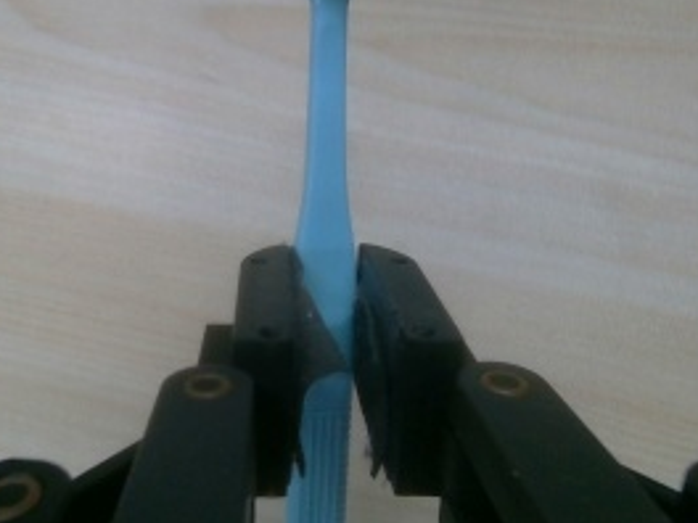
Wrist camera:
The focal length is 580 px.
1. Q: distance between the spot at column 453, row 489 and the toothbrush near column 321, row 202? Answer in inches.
2.0 inches
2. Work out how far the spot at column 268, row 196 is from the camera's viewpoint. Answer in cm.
17.2 centimeters
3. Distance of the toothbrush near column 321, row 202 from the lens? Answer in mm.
103 millimeters
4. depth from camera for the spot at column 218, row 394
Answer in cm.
6.7 centimeters
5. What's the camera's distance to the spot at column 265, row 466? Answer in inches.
3.1 inches
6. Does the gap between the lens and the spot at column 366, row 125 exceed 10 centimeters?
Yes
